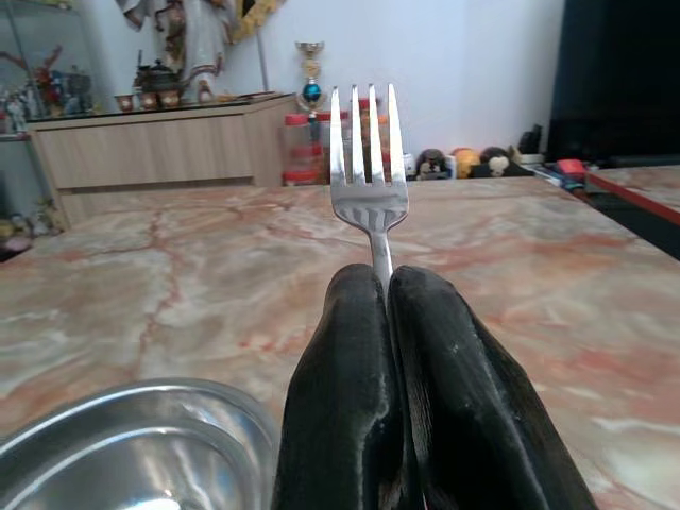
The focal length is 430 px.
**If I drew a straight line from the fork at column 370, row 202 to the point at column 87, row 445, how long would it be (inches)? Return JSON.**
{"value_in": 8.2}

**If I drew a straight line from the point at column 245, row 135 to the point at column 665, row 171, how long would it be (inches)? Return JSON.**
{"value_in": 35.0}

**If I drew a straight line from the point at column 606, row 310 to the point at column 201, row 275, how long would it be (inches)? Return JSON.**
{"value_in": 17.0}

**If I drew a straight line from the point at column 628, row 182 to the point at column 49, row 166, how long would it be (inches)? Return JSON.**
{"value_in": 52.1}

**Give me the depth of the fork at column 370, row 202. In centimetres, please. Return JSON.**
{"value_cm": 12.8}

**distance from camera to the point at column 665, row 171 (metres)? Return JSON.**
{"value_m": 0.836}

